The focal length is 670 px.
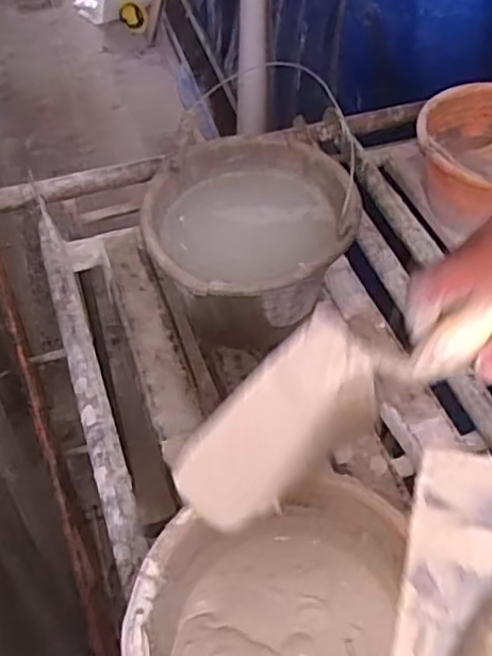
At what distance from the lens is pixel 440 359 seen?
1.296ft

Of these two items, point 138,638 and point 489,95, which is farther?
point 489,95

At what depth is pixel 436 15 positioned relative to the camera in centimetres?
142.8

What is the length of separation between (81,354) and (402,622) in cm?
74.7

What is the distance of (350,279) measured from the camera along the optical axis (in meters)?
1.013

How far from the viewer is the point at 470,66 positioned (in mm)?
1370

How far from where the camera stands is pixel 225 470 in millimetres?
407

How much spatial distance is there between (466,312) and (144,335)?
0.634 m

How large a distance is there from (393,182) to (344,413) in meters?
0.845

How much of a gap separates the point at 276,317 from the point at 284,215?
0.141 m

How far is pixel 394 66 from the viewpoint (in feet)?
4.957

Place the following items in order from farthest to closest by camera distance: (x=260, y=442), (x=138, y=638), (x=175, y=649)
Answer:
1. (x=175, y=649)
2. (x=138, y=638)
3. (x=260, y=442)

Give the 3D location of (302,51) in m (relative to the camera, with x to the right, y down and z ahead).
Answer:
(0.177, -0.860, 2.035)

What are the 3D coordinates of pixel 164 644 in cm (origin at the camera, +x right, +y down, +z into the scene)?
(-7.5, 28.9, 63.4)

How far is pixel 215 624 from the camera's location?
64.1cm

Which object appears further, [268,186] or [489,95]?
[489,95]

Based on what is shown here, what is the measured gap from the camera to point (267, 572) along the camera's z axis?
67.1 centimetres

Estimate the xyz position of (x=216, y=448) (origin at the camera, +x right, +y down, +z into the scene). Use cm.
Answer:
(-1.8, 7.1, 40.3)

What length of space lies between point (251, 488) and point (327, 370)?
86 mm

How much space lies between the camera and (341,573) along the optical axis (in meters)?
0.661

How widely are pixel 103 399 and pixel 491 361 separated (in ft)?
1.962

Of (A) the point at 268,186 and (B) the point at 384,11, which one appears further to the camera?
(B) the point at 384,11

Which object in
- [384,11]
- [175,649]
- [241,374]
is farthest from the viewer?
[384,11]
